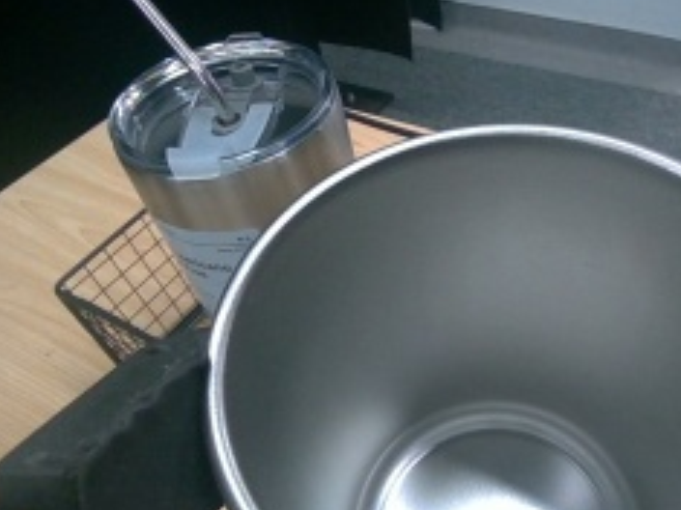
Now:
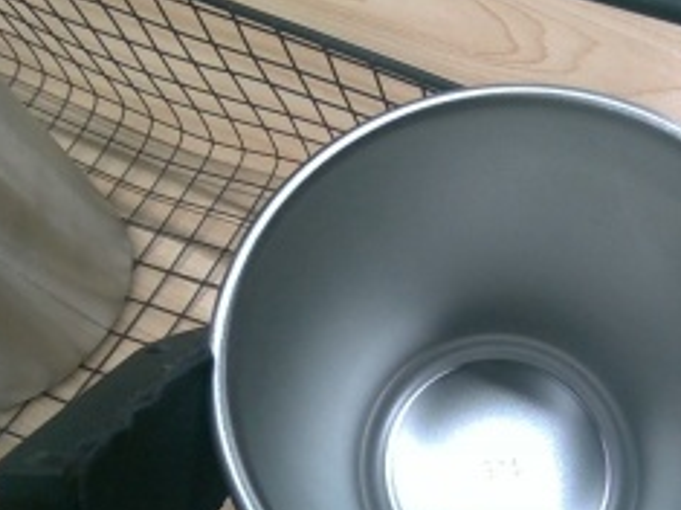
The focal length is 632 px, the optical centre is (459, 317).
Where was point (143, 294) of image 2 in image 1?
hidden
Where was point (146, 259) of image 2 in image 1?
hidden
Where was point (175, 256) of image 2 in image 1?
hidden
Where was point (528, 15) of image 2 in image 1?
hidden
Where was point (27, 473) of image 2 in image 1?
on the gripper
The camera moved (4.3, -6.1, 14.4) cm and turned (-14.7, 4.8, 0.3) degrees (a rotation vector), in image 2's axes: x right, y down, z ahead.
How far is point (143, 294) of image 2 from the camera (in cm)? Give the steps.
Same point in image 1: hidden, so can't triangulate
Estimated depth ~ 20.5 cm
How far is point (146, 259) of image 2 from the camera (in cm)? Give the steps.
Same point in image 1: hidden, so can't triangulate
Estimated depth ~ 21.1 cm
